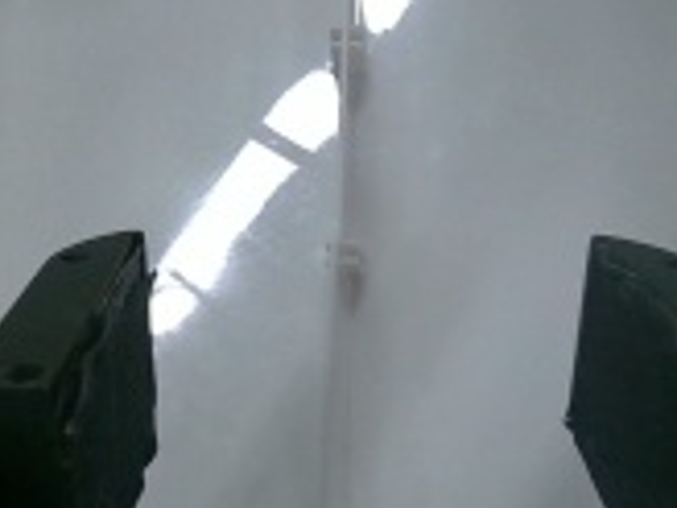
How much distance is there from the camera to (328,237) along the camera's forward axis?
163 mm

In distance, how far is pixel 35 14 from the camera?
172 millimetres

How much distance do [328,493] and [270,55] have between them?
0.081 m

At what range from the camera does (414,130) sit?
0.546ft

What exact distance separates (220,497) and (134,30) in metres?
0.089

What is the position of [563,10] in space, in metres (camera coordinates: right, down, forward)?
(0.041, -0.045, 0.170)

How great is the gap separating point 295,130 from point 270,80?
1.1 cm

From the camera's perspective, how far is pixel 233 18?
0.562 feet

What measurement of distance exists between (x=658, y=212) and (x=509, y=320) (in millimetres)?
33

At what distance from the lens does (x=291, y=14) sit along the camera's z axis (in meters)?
0.171

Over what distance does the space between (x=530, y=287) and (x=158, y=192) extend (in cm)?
7.0

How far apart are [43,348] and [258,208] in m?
0.087

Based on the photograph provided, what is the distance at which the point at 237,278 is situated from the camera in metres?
0.162

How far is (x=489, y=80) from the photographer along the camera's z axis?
0.168m

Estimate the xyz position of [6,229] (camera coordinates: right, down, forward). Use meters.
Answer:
(-0.062, -0.005, 0.165)

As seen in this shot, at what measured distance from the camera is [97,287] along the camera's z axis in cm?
9.3

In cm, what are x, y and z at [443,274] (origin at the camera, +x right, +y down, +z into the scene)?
(1.9, 0.4, 16.1)

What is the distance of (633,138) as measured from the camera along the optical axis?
16.5 centimetres
